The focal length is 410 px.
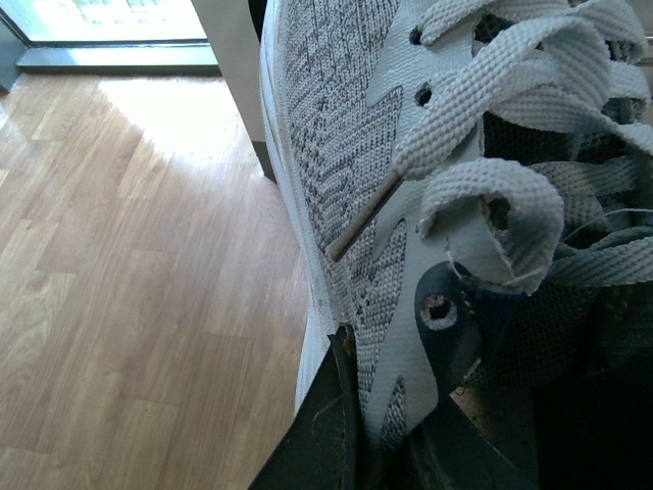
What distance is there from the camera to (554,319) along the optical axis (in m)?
0.09

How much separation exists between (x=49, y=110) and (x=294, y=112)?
1167 mm

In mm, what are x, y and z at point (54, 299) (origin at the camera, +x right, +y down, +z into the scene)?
(-502, 91, 747)

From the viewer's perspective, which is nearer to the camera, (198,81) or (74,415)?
(74,415)

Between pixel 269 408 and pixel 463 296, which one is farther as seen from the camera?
pixel 269 408

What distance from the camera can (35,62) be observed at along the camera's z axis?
1.05 meters

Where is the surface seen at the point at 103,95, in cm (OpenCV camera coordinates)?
(-55.2, -38.5, 100.2)

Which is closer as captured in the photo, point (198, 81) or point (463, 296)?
point (463, 296)

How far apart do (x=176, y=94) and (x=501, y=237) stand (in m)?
1.05

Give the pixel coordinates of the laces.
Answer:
(504,69)

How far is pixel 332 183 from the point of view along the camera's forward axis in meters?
0.09

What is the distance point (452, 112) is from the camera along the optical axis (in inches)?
2.62

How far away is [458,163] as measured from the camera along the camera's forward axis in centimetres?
6.6

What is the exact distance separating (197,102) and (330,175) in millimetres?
962

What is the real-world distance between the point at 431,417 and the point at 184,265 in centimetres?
73.1

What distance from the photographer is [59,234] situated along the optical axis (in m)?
0.82

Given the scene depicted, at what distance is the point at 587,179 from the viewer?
8.7 cm

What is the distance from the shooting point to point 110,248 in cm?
78.5
